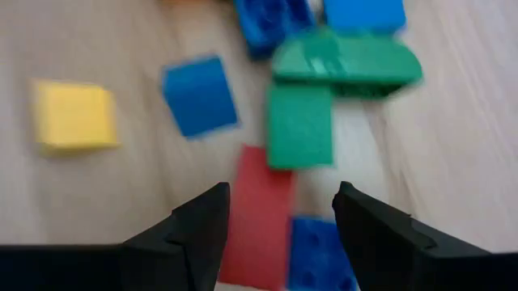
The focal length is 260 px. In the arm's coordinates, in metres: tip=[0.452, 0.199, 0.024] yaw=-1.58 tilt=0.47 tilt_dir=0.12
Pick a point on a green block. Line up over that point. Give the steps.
Green block: pixel (299, 125)
Going straight down, the gripper lands at: (284, 190)
Offset right in the picture ≈ 0.007 m
Offset up in the picture ≈ 0.028 m
Picture right, in the arm's axes = (cos(yaw), sin(yaw)) = (cos(-1.58), sin(-1.58)) = (-0.009, -1.000)
Picture up, in the arm's axes = (-sin(yaw), cos(yaw)) = (1.000, -0.009)
Move = offset right · picture right + offset up · picture up = 0.007 · (-0.009, -1.000) + 0.028 · (1.000, -0.009) = (0.028, -0.007) m
Target = tip + move = (0.452, 0.199) + (0.028, -0.007) = (0.480, 0.192) m
Distance to move = √(0.028² + (-0.007)²) = 0.029 m
Lined up already (within 0.02 m)? 0.029 ≥ 0.02, so no
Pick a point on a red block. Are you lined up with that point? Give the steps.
Red block: pixel (261, 212)
Going straight down, the gripper lands at: (284, 190)
Offset right in the picture ≈ -0.010 m
Offset up in the picture ≈ -0.009 m
Picture right, in the arm's axes = (cos(yaw), sin(yaw)) = (cos(-1.58), sin(-1.58)) = (-0.009, -1.000)
Picture up, in the arm's axes = (-sin(yaw), cos(yaw)) = (1.000, -0.009)
Move = offset right · picture right + offset up · picture up = -0.010 · (-0.009, -1.000) + (-0.009) · (1.000, -0.009) = (-0.009, 0.010) m
Target = tip + move = (0.452, 0.199) + (-0.009, 0.010) = (0.443, 0.209) m
Distance to move = √((-0.009)² + 0.010²) = 0.013 m
Lined up (within 0.02 m)? 0.013 < 0.02, so yes
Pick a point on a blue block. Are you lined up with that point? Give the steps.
Blue block: pixel (199, 95)
Going straight down, the gripper lands at: (284, 190)
Offset right in the picture ≈ -0.040 m
Offset up in the picture ≈ 0.045 m
Picture right, in the arm's axes = (cos(yaw), sin(yaw)) = (cos(-1.58), sin(-1.58)) = (-0.009, -1.000)
Picture up, in the arm's axes = (-sin(yaw), cos(yaw)) = (1.000, -0.009)
Move = offset right · picture right + offset up · picture up = -0.040 · (-0.009, -1.000) + 0.045 · (1.000, -0.009) = (0.045, 0.040) m
Target = tip + move = (0.452, 0.199) + (0.045, 0.040) = (0.497, 0.239) m
Distance to move = √(0.045² + 0.040²) = 0.060 m
Lined up (within 0.02 m)? 0.060 ≥ 0.02, so no
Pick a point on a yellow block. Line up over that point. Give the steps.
Yellow block: pixel (74, 115)
Going straight down, the gripper lands at: (284, 190)
Offset right in the picture ≈ -0.100 m
Offset up in the picture ≈ 0.034 m
Picture right, in the arm's axes = (cos(yaw), sin(yaw)) = (cos(-1.58), sin(-1.58)) = (-0.009, -1.000)
Picture up, in the arm's axes = (-sin(yaw), cos(yaw)) = (1.000, -0.009)
Move = offset right · picture right + offset up · picture up = -0.100 · (-0.009, -1.000) + 0.034 · (1.000, -0.009) = (0.035, 0.100) m
Target = tip + move = (0.452, 0.199) + (0.035, 0.100) = (0.487, 0.299) m
Distance to move = √(0.035² + 0.100²) = 0.106 m
Lined up already (within 0.02 m)? 0.106 ≥ 0.02, so no
